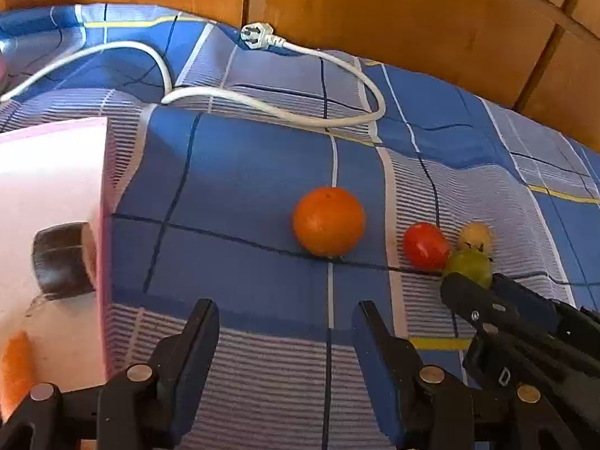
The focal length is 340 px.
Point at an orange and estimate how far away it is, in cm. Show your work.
Pixel: (328, 218)
Edge pixels: (293, 221), (365, 221)
Apparent span = 365 - 293 = 72 px
Physical span: about 3.8 cm
Distance = focal length * physical span / apparent span = 340 * 3.8 / 72 = 17.9 cm
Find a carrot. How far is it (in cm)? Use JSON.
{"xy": [17, 375], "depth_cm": 9.9}
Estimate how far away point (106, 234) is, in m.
0.153
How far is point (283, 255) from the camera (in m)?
0.183
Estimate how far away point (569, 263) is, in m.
0.215
